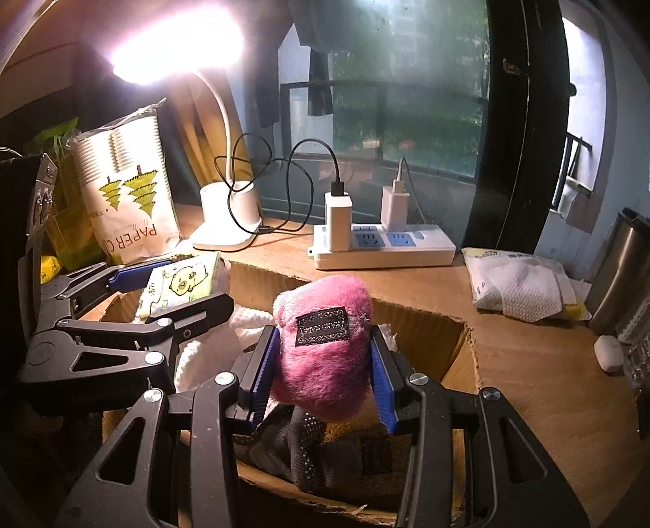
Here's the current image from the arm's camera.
**Do you know how wide the pink plush toy is? Give it in cm. No need to be exact. Just the number.**
4

